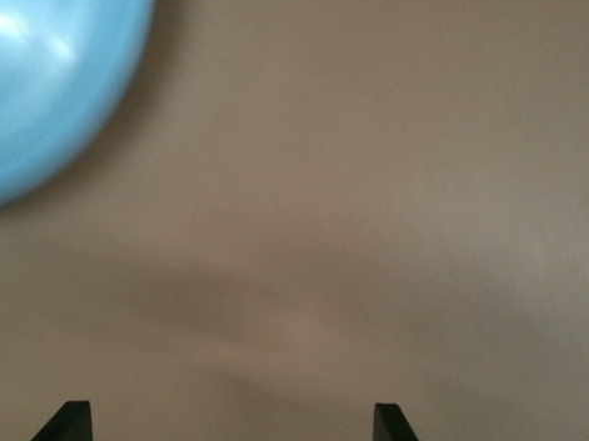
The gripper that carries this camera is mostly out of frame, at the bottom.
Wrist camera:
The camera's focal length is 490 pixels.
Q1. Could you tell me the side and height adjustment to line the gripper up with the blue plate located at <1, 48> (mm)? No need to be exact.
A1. 99 left, then 142 up

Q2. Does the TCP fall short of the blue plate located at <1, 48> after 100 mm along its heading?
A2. nope

